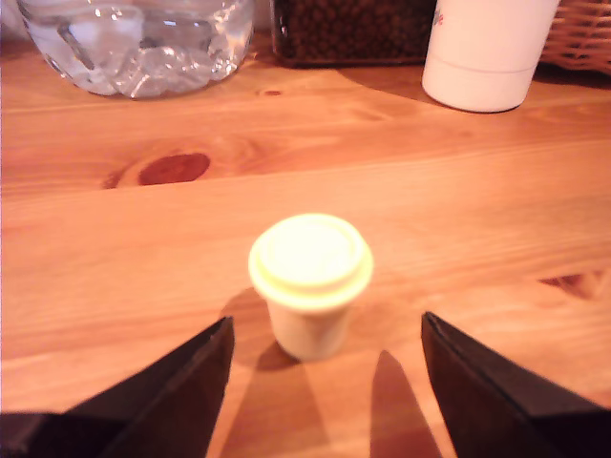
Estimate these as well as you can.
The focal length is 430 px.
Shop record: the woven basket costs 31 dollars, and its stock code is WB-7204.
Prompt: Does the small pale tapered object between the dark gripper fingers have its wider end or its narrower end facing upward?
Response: Its wider end is facing upward.

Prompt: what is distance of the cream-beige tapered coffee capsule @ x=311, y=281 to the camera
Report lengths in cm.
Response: 11.5 cm.

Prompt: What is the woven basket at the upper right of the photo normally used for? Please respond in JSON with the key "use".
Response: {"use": "holding, storing or carrying items"}

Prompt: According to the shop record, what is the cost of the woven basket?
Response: The woven basket costs 31 dollars.

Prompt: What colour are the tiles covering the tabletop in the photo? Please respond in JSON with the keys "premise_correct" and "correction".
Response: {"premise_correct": false, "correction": "The tabletop is not tiled; it is made of wood with visible grain and knots."}

